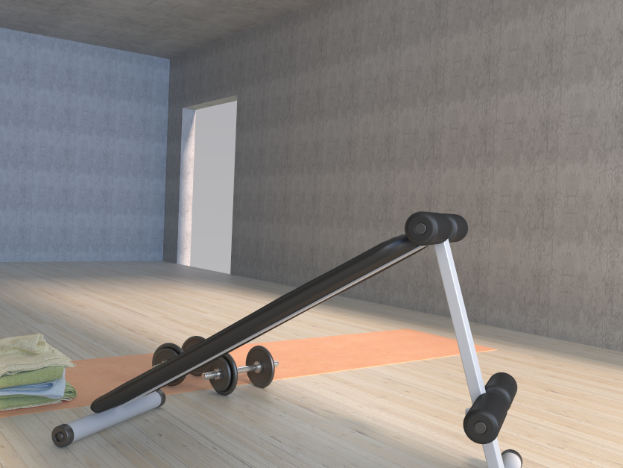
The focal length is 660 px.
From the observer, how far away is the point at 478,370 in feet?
5.70

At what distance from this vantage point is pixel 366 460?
1980 mm

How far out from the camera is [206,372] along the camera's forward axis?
2839mm

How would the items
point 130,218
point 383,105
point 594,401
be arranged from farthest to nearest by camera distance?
point 130,218
point 383,105
point 594,401

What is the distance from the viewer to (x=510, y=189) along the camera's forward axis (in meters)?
4.55

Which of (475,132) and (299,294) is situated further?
(475,132)

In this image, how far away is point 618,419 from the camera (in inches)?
99.0

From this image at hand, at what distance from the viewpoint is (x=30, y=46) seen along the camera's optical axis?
7993 millimetres

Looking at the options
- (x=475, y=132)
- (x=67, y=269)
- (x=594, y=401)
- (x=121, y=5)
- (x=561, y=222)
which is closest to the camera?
(x=594, y=401)

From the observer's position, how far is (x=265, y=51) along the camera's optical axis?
23.3ft

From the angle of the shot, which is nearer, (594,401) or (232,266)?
(594,401)

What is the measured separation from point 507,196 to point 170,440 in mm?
3193

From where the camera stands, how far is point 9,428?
2129 mm

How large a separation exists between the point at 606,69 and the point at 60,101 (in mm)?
6513

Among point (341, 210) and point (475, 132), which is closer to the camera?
point (475, 132)

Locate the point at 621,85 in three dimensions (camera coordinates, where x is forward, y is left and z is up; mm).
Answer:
(3926, -1836, 879)

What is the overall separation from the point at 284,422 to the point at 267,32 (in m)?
5.55

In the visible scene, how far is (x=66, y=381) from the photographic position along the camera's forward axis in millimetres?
2493

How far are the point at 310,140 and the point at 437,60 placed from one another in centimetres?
170

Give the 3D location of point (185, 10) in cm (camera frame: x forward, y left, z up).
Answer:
(679, 129, 230)

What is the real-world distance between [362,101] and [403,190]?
0.96m

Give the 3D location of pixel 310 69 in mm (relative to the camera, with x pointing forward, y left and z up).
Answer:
(6438, 11, 1595)

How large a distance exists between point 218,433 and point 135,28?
643cm
